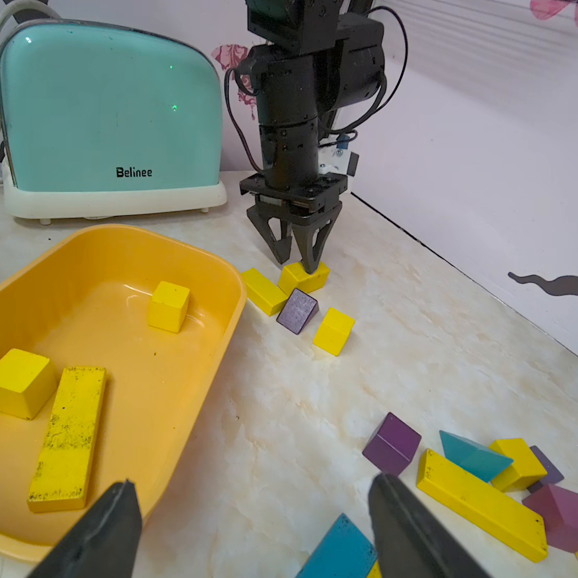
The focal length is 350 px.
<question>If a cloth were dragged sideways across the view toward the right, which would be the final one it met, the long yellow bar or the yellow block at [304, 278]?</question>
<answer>The long yellow bar.</answer>
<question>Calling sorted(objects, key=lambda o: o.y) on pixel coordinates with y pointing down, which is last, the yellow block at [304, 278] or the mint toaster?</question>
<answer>The yellow block.</answer>
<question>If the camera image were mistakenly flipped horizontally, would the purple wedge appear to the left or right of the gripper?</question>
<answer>Left.</answer>
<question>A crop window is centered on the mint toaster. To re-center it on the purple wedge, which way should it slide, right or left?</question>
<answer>Right.</answer>
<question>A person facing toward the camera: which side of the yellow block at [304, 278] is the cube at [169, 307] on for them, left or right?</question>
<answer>Right.</answer>
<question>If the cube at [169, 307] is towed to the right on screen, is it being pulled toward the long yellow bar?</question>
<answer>Yes.</answer>
